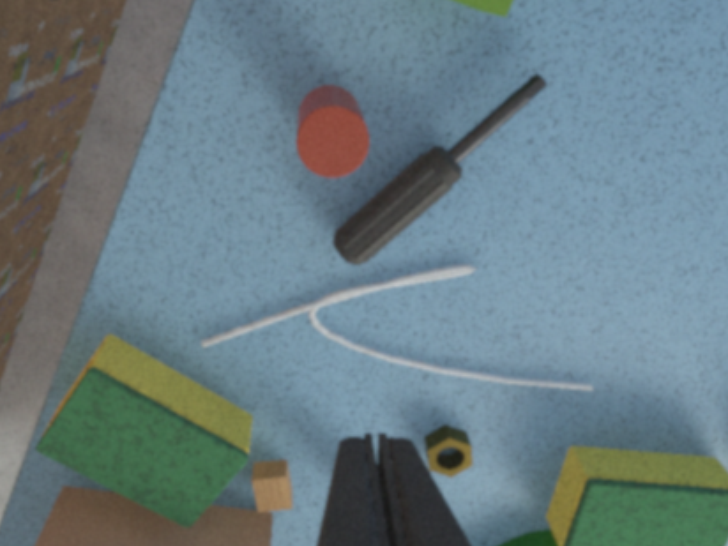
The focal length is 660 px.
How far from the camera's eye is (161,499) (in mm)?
359

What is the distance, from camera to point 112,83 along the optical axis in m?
0.875

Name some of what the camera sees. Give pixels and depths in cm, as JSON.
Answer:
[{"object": "cylinder", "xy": [331, 131], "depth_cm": 26.7}, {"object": "sponge", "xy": [149, 433], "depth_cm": 33.9}, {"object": "nut", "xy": [453, 458], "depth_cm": 40.5}, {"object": "screwdriver", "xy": [421, 184], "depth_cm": 31.4}]

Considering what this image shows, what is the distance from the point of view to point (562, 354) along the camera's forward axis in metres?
0.385

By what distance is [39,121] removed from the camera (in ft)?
2.235

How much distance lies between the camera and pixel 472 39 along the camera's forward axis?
0.308 m

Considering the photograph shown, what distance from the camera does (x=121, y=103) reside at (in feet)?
2.910
